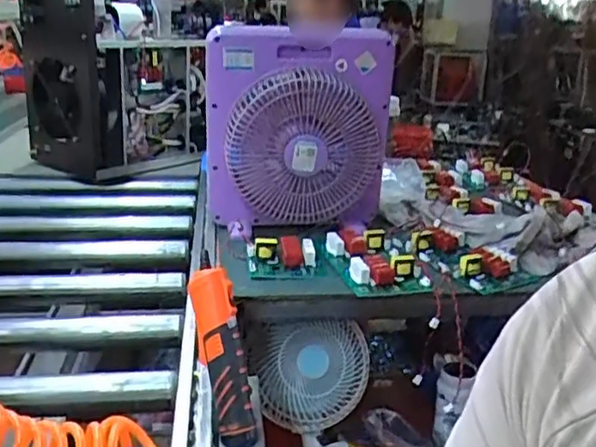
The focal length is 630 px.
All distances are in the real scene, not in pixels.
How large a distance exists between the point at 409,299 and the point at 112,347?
16.84 inches

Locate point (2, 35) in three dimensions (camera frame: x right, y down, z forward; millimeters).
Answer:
(-1008, -639, 2146)

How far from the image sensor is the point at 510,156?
1566 mm

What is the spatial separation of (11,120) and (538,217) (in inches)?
55.70

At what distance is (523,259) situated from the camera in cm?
99.6

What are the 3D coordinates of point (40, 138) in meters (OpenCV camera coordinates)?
(-0.575, -0.189, 1.408)

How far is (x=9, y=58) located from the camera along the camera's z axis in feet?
7.33

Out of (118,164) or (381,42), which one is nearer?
(381,42)

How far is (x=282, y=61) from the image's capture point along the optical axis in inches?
40.24

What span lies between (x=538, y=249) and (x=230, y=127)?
0.53m

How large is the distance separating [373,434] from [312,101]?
591 millimetres

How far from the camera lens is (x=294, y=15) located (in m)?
1.52

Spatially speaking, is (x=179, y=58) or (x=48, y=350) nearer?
(x=48, y=350)

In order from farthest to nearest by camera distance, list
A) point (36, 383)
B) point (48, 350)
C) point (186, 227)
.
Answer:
1. point (186, 227)
2. point (48, 350)
3. point (36, 383)

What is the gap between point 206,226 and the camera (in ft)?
3.74

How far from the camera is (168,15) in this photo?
1568 mm

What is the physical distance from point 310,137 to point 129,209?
0.48m

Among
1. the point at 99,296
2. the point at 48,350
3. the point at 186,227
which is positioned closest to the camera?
the point at 48,350

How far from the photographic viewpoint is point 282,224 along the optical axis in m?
1.09

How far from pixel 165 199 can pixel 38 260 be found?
0.36 metres

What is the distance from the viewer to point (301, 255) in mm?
965

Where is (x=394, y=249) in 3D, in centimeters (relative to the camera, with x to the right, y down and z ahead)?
(15.9, 4.3, 103.5)

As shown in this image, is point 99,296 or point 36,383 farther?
point 99,296
